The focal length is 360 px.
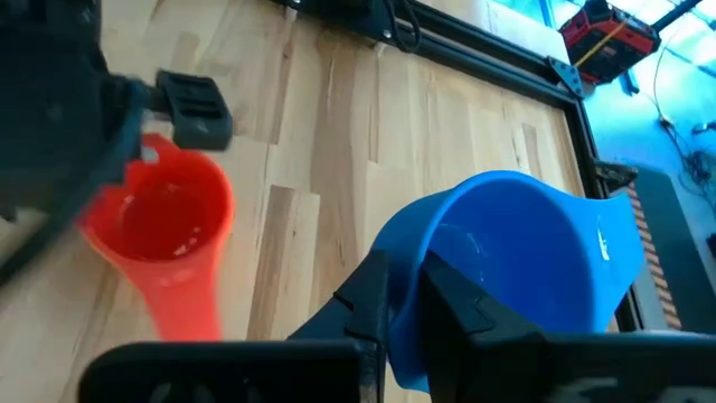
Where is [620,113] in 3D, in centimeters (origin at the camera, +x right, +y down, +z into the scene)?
(175.4, -61.1, 246.7)

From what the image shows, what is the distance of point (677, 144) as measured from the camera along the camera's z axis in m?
2.63

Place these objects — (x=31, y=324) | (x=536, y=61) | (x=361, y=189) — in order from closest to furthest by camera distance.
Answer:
(x=31, y=324) → (x=361, y=189) → (x=536, y=61)

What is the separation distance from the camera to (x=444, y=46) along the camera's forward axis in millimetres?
463

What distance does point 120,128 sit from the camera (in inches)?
5.45

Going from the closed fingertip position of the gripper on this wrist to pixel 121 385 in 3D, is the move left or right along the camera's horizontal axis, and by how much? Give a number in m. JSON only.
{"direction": "left", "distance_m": 0.034}

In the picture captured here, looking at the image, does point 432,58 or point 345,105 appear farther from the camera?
point 432,58

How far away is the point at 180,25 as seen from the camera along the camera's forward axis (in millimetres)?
338

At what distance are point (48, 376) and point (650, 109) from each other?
11.407 feet

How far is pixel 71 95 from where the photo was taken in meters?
0.12

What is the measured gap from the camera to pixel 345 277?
1.008 ft

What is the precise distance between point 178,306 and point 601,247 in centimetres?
25.0

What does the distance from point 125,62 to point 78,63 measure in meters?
0.21

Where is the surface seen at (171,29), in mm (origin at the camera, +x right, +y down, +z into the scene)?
(-179, -160, 333)

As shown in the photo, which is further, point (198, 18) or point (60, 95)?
point (198, 18)

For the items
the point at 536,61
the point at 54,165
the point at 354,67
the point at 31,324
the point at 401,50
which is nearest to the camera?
the point at 54,165

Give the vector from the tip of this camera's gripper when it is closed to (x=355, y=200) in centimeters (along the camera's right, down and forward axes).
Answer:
(-2.0, -2.0, 23.1)

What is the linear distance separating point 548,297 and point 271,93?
0.30 metres

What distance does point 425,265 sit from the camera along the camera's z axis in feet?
0.30

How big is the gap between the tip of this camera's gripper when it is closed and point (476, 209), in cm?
4.5

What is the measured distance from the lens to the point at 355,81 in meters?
0.40

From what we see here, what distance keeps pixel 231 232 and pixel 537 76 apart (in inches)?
19.05

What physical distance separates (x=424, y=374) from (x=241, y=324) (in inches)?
7.95

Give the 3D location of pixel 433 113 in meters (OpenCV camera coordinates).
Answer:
(0.081, -0.105, 0.429)

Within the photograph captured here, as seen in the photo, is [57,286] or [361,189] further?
[361,189]

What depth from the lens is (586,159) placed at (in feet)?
1.63

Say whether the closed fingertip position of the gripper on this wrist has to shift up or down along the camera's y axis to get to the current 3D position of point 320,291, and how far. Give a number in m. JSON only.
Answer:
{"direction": "down", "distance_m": 0.054}
